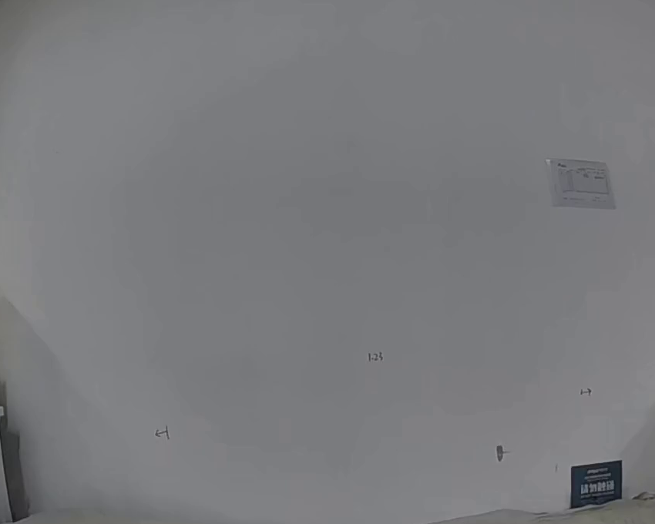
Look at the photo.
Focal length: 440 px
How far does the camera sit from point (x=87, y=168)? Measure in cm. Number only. 142.2
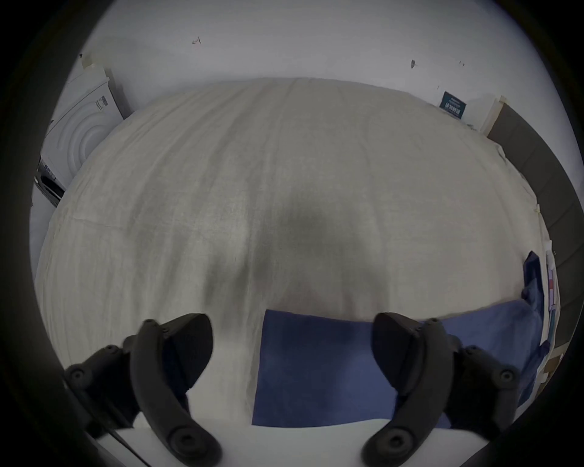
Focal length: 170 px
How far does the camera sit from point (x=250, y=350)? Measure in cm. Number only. 10.4
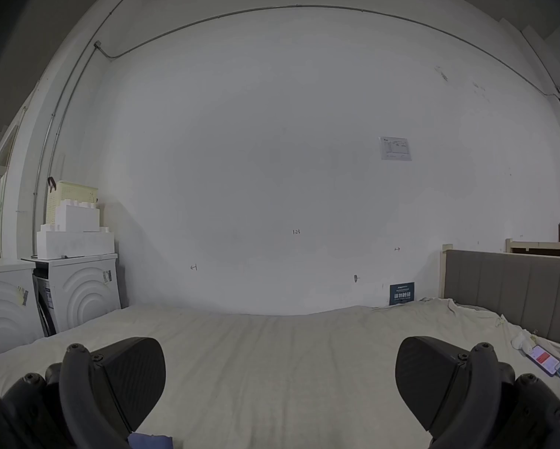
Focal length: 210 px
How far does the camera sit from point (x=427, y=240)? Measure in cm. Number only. 111.1
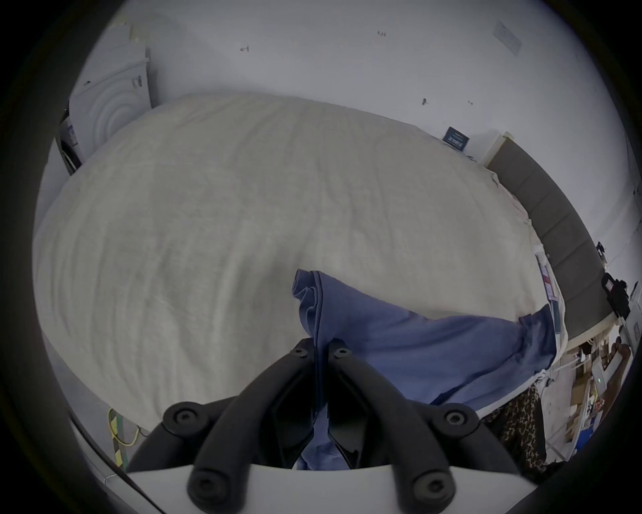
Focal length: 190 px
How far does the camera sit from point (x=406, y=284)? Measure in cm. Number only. 25.0
